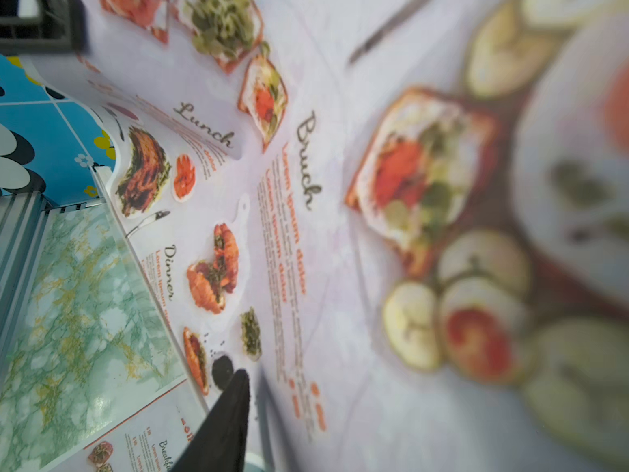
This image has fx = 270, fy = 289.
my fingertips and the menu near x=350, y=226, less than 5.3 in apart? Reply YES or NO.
YES
